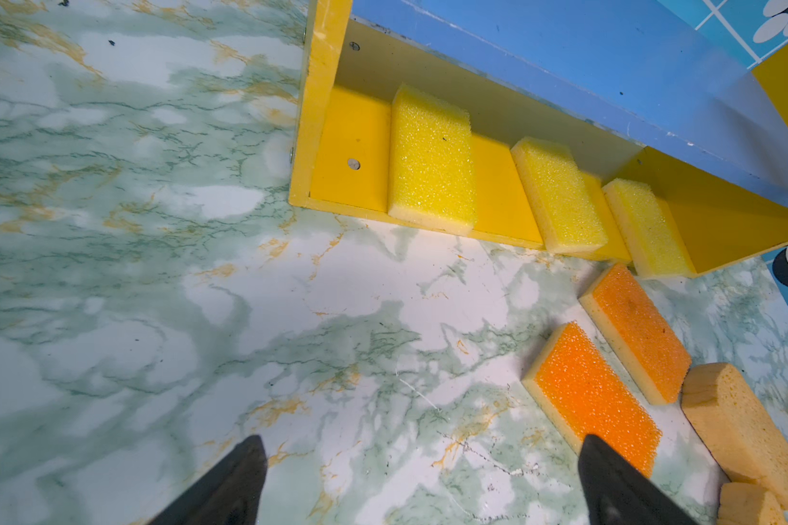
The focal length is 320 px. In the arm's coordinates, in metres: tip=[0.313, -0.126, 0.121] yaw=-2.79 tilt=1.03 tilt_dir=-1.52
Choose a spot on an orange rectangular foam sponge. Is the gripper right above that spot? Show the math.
Orange rectangular foam sponge: pixel (638, 334)
Spot straight below the gripper: (331, 452)
Error right in the picture ≈ 0.279 m
Error up in the picture ≈ 0.093 m
Picture right, in the arm's axes = (cos(yaw), sin(yaw)) = (cos(-2.79), sin(-2.79)) = (-0.939, -0.344)
Picture up, in the arm's axes = (-sin(yaw), cos(yaw)) = (0.344, -0.939)
Move = error right * picture right + error up * picture up = 0.279 * (-0.939, -0.344) + 0.093 * (0.344, -0.939) = (-0.230, -0.183) m
Goal = tip + move = (0.313, -0.126) + (-0.230, -0.183) = (0.083, -0.309) m
Length of the move = sqrt((-0.230)^2 + (-0.183)^2) = 0.294 m
Lined up (within 0.02 m)? 0.294 >= 0.02, so no
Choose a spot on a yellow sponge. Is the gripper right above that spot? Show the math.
Yellow sponge: pixel (431, 164)
Spot straight below the gripper: (331, 452)
Error right in the picture ≈ 0.048 m
Error up in the picture ≈ 0.190 m
Picture right, in the arm's axes = (cos(yaw), sin(yaw)) = (cos(-2.79), sin(-2.79)) = (-0.939, -0.344)
Picture up, in the arm's axes = (-sin(yaw), cos(yaw)) = (0.344, -0.939)
Move = error right * picture right + error up * picture up = 0.048 * (-0.939, -0.344) + 0.190 * (0.344, -0.939) = (0.020, -0.195) m
Goal = tip + move = (0.313, -0.126) + (0.020, -0.195) = (0.333, -0.321) m
Length of the move = sqrt(0.020^2 + (-0.195)^2) = 0.196 m
Lined up (within 0.02 m)? 0.196 >= 0.02, so no
